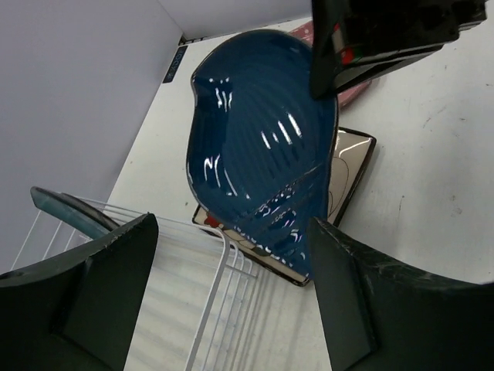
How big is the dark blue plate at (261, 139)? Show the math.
Physical size ~ 16.8 cm
Opposite edges: (249, 239), (272, 30)
Apparent size = sqrt((272 - 249)**2 + (239 - 30)**2) = 210 px
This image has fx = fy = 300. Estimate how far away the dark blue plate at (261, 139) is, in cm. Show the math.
Distance from the camera = focal length * physical size / apparent size = 300 * 16.8 / 210 = 24.0 cm
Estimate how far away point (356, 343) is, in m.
0.084
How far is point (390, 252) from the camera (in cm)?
33.8
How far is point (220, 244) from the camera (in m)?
0.453
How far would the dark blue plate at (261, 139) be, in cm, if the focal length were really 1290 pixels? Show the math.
Distance from the camera = focal length * physical size / apparent size = 1290 * 16.8 / 210 = 103.2 cm
